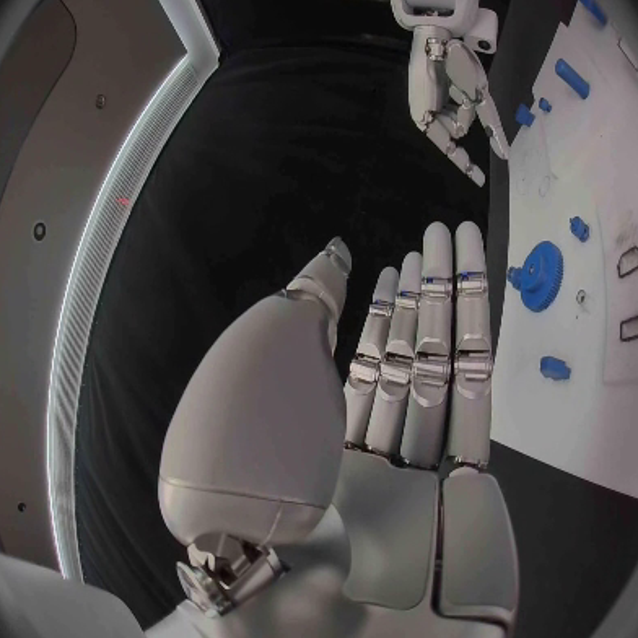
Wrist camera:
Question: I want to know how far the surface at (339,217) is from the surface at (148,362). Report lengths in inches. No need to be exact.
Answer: 31 in.

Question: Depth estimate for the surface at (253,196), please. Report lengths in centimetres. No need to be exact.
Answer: 72 cm.

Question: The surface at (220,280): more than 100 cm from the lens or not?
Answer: No.

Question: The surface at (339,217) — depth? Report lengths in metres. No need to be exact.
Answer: 0.66 m.

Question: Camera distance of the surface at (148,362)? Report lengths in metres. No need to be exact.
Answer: 0.67 m.

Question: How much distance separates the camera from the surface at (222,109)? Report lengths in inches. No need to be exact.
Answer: 35 in.

